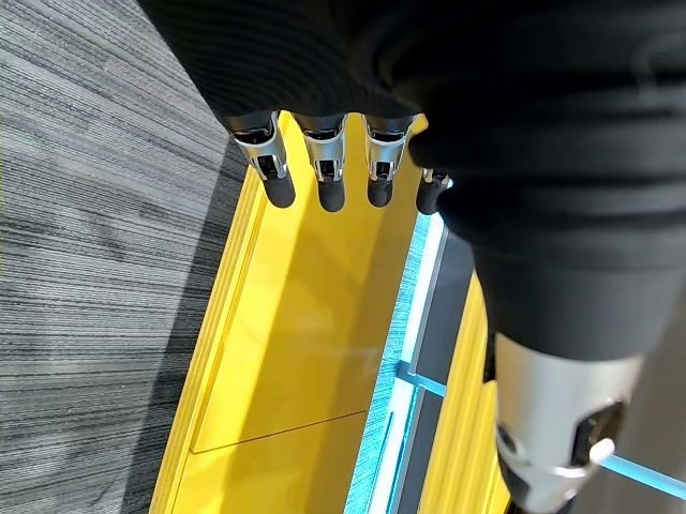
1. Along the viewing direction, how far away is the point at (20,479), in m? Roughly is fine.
Approximately 0.45 m.
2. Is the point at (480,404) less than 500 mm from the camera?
yes
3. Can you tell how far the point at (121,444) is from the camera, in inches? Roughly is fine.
Roughly 22 in.
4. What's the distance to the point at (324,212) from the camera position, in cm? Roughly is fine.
56 cm from the camera.
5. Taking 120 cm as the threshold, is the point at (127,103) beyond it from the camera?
no
